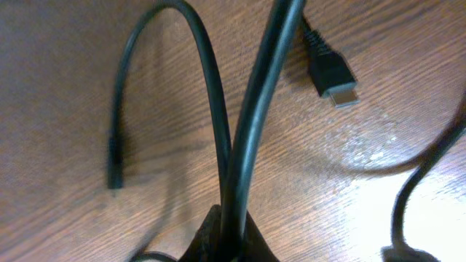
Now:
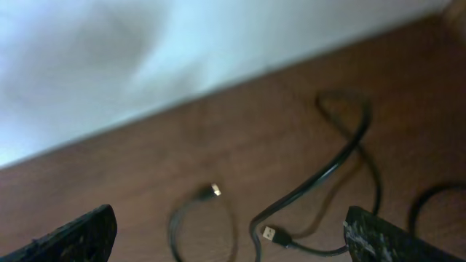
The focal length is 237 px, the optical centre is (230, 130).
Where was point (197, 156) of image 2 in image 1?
out of view
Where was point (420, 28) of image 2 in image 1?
out of view
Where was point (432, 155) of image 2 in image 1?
out of view
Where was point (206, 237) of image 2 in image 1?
out of view
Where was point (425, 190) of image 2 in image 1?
out of view
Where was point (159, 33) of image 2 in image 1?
out of view
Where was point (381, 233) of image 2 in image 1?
on the gripper
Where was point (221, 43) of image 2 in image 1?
out of view
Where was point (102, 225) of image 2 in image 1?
on the gripper
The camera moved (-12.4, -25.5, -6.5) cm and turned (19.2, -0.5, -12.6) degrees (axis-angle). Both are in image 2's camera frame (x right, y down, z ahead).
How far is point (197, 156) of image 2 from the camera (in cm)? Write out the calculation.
Same point in image 1: out of view, so can't triangulate
Estimated depth ≈ 33.4 cm
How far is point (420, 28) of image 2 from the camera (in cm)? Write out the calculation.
Same point in image 1: out of view, so can't triangulate
Estimated depth ≈ 35.6 cm
